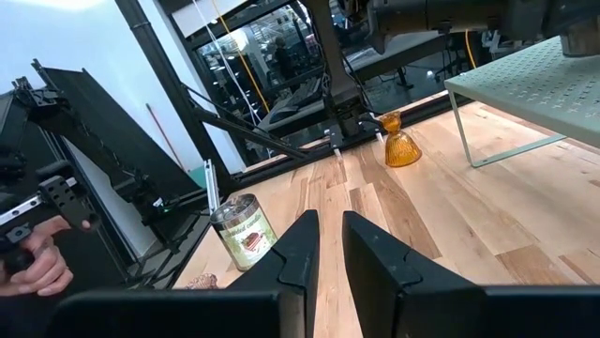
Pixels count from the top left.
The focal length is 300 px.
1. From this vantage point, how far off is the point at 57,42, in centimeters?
The depth is 257.5 cm.
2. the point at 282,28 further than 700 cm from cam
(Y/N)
N
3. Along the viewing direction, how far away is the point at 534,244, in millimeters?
291 mm, roughly.
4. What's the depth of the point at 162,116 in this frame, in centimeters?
Around 328.8 cm.
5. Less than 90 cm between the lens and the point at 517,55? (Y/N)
Y
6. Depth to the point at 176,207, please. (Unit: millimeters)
Approximately 883 mm.
